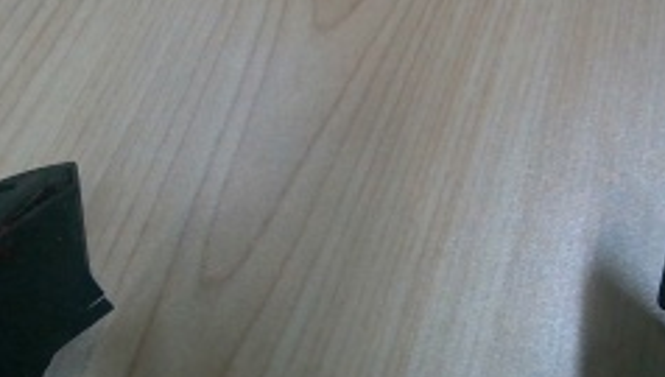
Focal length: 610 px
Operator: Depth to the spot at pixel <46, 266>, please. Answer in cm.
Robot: 7.7 centimetres, roughly.
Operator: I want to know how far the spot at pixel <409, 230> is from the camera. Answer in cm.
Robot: The depth is 10.9 centimetres.
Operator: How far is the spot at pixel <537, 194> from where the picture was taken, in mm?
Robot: It's 111 millimetres away.
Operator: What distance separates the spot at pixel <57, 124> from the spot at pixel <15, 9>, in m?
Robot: Approximately 0.035 metres.
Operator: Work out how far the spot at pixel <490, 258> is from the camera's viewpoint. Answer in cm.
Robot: The spot at pixel <490, 258> sits about 10.6 centimetres away.
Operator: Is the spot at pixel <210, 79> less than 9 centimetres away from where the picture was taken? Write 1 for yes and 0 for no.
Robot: 0
